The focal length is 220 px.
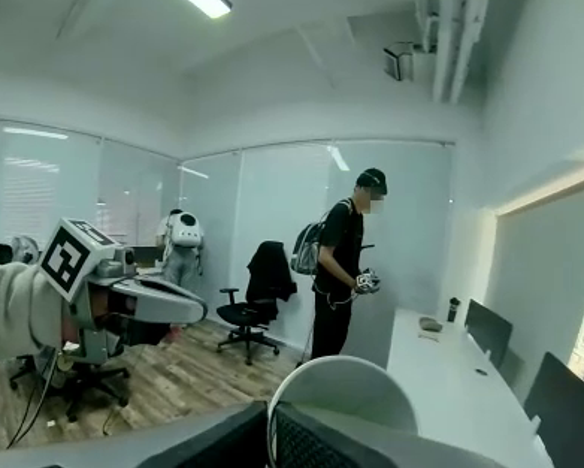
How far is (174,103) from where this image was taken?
289.7 cm

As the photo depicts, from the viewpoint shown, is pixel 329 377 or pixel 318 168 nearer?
pixel 329 377

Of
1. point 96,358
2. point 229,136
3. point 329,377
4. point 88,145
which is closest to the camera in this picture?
point 329,377

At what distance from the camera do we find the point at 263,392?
1449mm

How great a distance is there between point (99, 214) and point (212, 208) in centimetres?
137.7

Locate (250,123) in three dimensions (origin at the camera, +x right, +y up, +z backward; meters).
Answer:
(-0.484, 1.373, -2.761)

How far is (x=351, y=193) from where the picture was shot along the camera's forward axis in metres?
2.275

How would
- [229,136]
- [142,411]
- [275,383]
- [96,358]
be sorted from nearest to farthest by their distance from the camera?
[96,358], [142,411], [275,383], [229,136]

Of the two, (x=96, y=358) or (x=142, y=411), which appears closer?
(x=96, y=358)

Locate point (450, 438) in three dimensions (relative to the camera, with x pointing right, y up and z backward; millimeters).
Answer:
(452, -508, -387)

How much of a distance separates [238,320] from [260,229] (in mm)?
1099

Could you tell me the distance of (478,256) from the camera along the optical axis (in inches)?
65.93

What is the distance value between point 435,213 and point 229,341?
2.305 metres

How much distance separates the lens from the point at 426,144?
6.592 feet

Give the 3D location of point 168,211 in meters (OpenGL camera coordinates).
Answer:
(-1.730, 0.380, -3.000)

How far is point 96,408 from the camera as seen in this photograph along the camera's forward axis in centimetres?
85.9

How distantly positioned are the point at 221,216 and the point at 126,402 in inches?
89.24

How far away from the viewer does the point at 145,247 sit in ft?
8.617

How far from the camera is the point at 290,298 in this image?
2.356 meters

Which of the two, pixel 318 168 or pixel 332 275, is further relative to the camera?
pixel 318 168

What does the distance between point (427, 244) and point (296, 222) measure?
1292 mm

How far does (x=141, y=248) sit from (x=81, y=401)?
199.9 cm

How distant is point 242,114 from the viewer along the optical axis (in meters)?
2.812
